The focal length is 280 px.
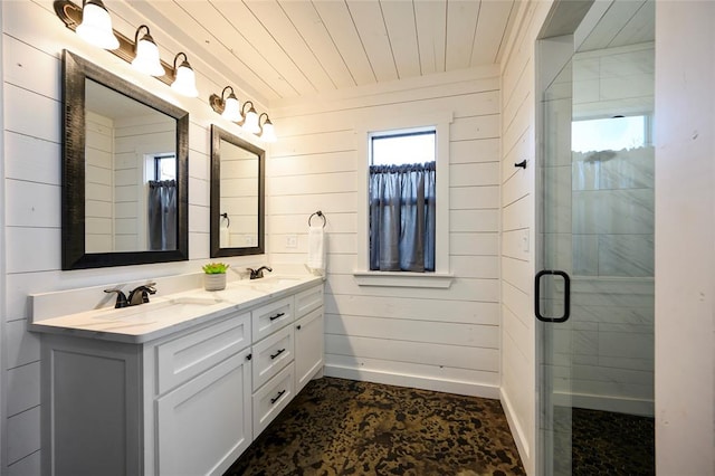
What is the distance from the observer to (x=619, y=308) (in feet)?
3.62

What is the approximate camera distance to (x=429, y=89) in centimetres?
219

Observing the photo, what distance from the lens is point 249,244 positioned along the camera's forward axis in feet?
7.52

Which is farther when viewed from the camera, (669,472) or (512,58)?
(512,58)

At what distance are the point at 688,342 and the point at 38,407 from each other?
1948 mm

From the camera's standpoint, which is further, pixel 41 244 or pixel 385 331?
pixel 385 331

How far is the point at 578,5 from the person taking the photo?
1079 millimetres

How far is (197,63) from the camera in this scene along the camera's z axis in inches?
71.9

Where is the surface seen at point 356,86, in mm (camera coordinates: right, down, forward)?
(-5, -1280, 2334)

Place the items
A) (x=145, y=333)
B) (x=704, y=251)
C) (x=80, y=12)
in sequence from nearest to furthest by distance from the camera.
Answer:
(x=704, y=251), (x=145, y=333), (x=80, y=12)

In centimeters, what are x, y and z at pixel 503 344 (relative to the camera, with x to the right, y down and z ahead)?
(106, 77, 200)

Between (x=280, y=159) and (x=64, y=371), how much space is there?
196cm

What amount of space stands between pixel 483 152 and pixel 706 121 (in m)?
1.80

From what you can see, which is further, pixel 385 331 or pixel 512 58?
pixel 385 331

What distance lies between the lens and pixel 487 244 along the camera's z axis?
2.08 m

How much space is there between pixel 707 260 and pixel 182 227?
80.5 inches

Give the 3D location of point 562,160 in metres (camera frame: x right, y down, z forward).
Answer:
(0.94, -0.35, 1.26)

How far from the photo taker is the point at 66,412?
106 centimetres

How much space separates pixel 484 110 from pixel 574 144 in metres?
0.99

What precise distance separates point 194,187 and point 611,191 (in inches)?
87.2

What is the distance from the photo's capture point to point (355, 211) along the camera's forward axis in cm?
234

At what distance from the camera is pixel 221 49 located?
6.12 feet

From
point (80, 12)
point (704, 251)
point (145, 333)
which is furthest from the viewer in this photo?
point (80, 12)
